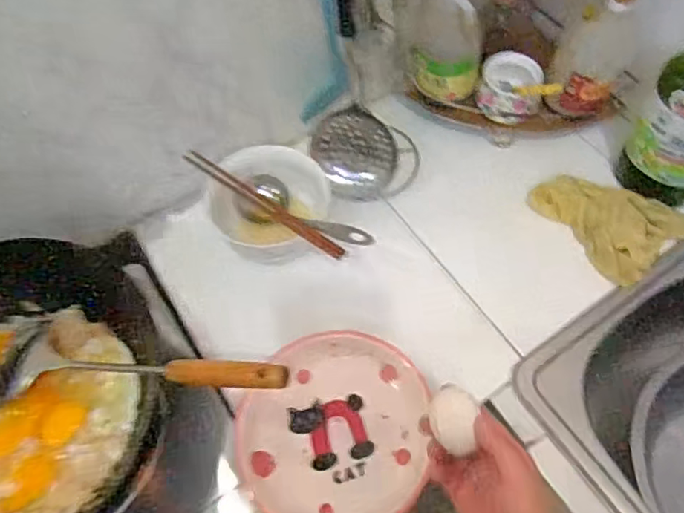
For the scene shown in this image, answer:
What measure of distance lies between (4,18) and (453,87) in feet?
1.698

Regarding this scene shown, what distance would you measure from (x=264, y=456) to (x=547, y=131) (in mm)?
563

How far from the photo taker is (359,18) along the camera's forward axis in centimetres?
61.9

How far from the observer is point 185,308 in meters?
0.723

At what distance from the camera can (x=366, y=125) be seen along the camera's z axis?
703mm

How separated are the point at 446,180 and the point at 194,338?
0.406 metres

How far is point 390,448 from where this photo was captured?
2.031ft

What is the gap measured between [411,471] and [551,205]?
0.378 m

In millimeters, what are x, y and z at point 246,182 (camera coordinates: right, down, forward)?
(-121, -98, 751)

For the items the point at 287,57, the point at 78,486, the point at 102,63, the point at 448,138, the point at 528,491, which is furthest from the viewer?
the point at 448,138

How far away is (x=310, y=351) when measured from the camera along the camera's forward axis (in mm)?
670

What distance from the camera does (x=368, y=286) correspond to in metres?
0.740

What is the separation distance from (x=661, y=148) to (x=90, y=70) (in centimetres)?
66.4

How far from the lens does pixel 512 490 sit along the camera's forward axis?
44.0cm

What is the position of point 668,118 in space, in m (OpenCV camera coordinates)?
(0.380, -0.160, 0.626)

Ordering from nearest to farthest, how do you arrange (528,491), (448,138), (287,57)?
(528,491), (287,57), (448,138)

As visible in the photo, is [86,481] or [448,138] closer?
[86,481]

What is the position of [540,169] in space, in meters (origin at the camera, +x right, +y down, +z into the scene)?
(0.293, -0.128, 0.814)

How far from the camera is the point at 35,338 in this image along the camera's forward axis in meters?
0.613

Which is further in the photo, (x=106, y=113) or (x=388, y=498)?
(x=106, y=113)

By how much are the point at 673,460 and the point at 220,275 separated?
64.6cm

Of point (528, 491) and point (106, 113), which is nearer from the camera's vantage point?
point (528, 491)

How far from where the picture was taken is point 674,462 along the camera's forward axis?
2.475ft
